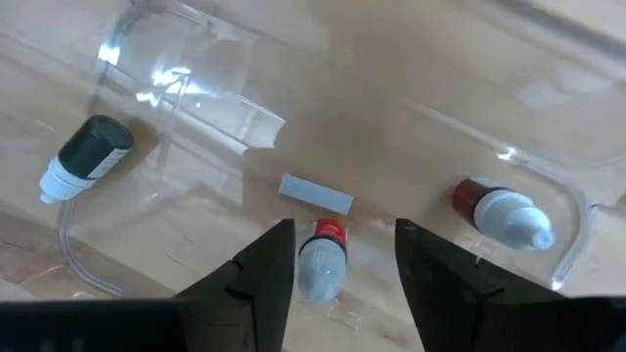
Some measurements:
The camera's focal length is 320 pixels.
the dark bottle at pixel (83, 157) offset from the jaw tips along pointing direction ... 1.2in
fingertip centering move for the dark bottle at pixel (83, 157) ... 4.3in left, 0.7in up
Wrist-cam up/down from the tool axis toward the red-brown bottle at pixel (499, 209) ... Up
hand-cam up/down offset from the gripper axis to the white cap ... 0.3in down
the red-banded bottle at pixel (323, 235) forward distance from tips along the approach axis ... 0.3in
pre-approach gripper alignment for the red-banded bottle at pixel (323, 235) ... 0.3in left, 0.3in down
side offset from the fingertips to the white cap ... 0.4in left
